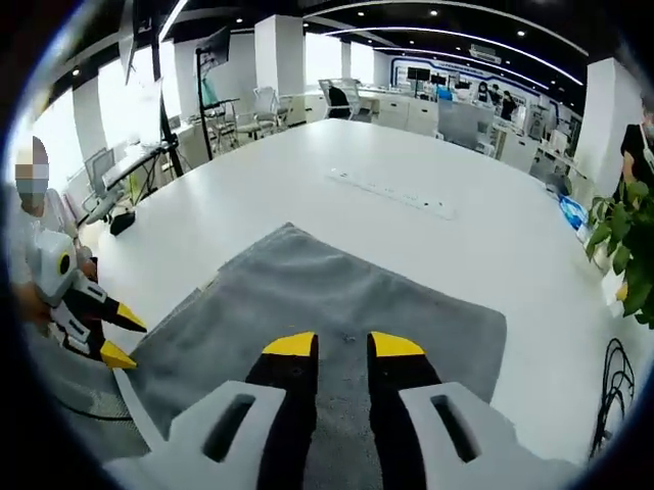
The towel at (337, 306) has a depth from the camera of 238 millimeters.
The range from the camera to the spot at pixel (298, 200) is 409 millimeters.
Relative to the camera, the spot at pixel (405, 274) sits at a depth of 274 millimeters.
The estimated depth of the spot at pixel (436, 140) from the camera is 776 millimeters.
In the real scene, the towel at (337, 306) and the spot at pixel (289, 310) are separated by 55 millimeters, point to point.
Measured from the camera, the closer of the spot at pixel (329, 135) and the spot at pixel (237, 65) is the spot at pixel (329, 135).
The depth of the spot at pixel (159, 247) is 312 millimeters.
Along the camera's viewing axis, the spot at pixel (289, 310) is 232 millimeters out.
